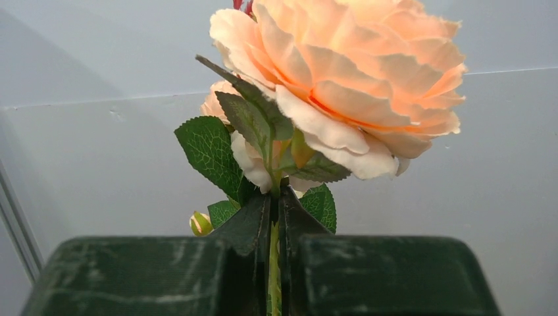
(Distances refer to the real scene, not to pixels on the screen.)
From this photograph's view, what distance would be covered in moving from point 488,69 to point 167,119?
1.750ft

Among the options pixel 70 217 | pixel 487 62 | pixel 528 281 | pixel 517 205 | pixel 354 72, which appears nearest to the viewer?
pixel 354 72

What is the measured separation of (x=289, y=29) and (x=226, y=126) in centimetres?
4.9

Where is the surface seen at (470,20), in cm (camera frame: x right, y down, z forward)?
(25.9, -18.9, 38.4)

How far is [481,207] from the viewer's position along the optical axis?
1.507 feet

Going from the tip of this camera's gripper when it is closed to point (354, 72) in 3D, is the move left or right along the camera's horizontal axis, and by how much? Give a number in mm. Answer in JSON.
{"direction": "right", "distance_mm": 23}

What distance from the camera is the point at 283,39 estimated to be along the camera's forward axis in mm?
80

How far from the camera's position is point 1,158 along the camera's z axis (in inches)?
26.31

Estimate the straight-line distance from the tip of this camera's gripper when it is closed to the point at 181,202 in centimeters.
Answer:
49.6

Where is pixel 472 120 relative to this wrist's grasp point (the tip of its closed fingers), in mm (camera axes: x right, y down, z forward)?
(290, -75, 272)

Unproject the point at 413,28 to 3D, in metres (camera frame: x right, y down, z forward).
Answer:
(0.039, -0.038, 0.083)

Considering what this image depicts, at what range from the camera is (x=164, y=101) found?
0.535m

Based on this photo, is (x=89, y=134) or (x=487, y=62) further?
(x=89, y=134)

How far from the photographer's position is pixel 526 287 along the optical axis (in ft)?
1.597

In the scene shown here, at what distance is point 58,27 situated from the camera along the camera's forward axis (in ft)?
1.749

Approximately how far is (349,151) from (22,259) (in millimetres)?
970

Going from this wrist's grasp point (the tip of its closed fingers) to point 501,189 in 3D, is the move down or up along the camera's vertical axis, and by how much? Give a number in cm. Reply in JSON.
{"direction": "down", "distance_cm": 3.1}

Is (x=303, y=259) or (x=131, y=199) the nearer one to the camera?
(x=303, y=259)

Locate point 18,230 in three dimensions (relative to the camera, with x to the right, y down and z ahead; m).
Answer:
(-0.653, 0.177, 0.701)

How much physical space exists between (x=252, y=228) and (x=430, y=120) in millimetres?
61

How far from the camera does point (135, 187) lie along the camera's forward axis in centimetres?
60.8

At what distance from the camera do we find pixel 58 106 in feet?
1.929

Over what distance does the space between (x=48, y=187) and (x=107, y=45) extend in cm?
38.5

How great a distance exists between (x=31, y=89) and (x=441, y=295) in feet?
2.591

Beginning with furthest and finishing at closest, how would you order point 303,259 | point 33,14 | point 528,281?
point 33,14 → point 528,281 → point 303,259

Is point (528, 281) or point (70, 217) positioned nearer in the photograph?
point (528, 281)

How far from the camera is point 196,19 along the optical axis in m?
0.475
